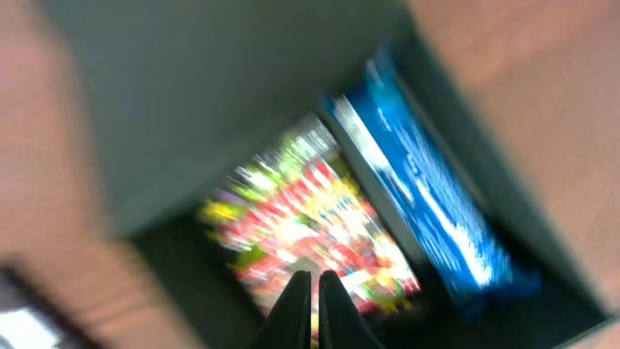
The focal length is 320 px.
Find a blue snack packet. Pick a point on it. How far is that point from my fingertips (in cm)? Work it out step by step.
Where the fingertips would meet: pixel (309, 286), depth ≈ 9.5 cm
Blue snack packet: pixel (405, 160), depth ≈ 19.8 cm
Forward = object depth - fingertip depth = 19.8 - 9.5 = 10.3 cm
Right of the fingertips ≈ 6.0 cm
Down from the fingertips ≈ -4.3 cm
Total distance = sqrt(forward^2 + right^2 + down^2) = sqrt(10.3^2 + 6.0^2 + (-4.3)^2) = 12.7 cm
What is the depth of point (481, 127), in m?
0.226
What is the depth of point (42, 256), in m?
0.278
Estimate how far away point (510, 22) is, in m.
0.219
